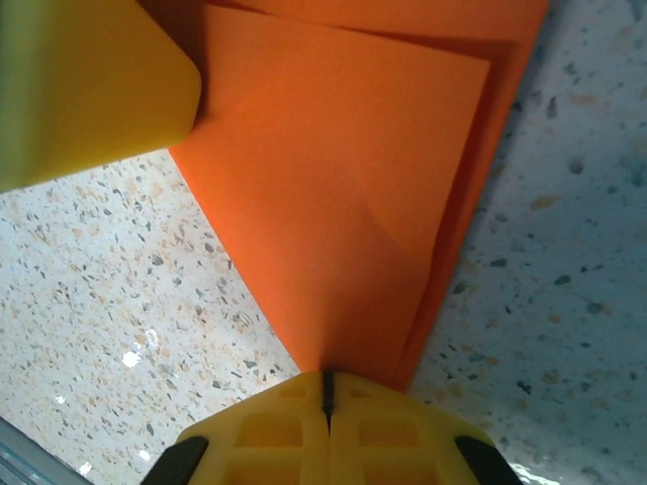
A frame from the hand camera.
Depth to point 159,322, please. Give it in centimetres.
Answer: 11.8 cm
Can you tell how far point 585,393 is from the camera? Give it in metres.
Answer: 0.069 m
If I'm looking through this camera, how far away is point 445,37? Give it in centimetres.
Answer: 5.8 cm
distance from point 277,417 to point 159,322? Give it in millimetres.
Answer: 64 mm
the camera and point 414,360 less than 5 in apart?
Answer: yes
